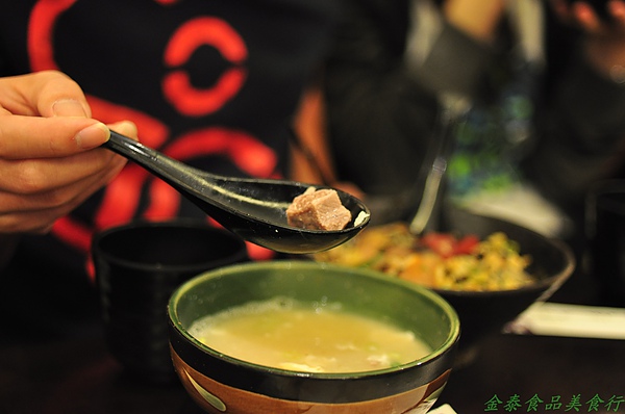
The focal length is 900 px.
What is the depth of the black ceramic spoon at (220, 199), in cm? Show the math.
Edges: (102, 146), (369, 216)
True size across the view: about 12.3 cm
Size in the image = sqrt((369 - 102)^2 + (216 - 146)^2) = 276 px
Distance = focal length * true size / size in the image = 900 * 12.3 / 276 = 40.1 cm
